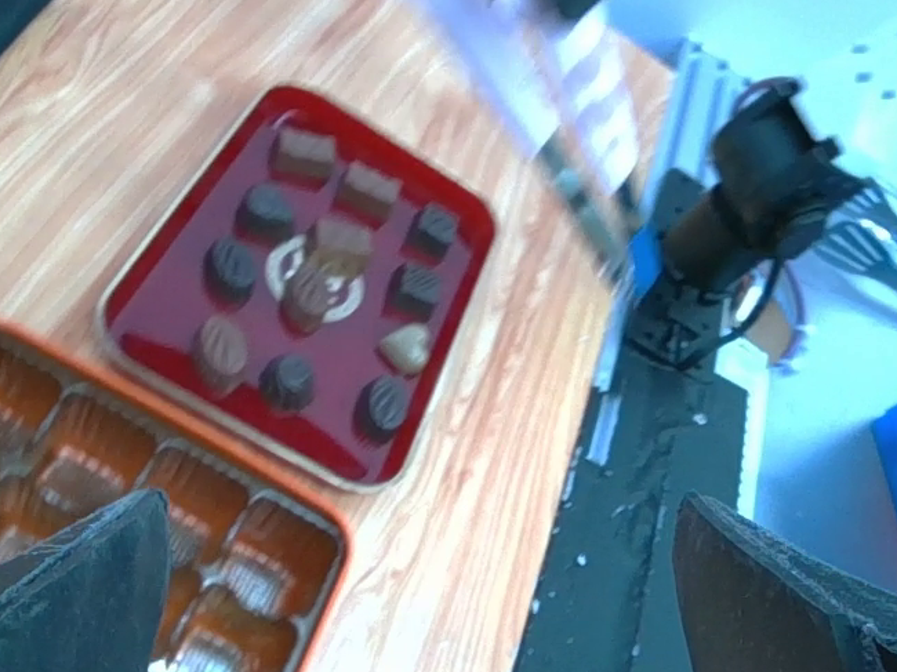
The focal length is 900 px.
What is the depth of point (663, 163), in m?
0.72
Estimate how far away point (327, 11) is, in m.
0.62
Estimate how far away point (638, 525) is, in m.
0.53
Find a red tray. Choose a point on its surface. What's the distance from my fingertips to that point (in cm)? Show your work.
Where the fingertips would meet: pixel (420, 523), depth ≈ 14.9 cm
Red tray: pixel (158, 301), depth ≈ 45.0 cm
Ahead = object depth - fingertip depth = 45.0 - 14.9 = 30.1 cm
Right of the fingertips ≈ -13.3 cm
Down from the fingertips ≈ -7.3 cm
Distance = √(ahead² + right² + down²) = √(30.1² + (-13.3)² + (-7.3)²) = 33.7 cm
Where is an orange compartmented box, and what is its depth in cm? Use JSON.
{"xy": [10, 439], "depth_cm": 36.3}
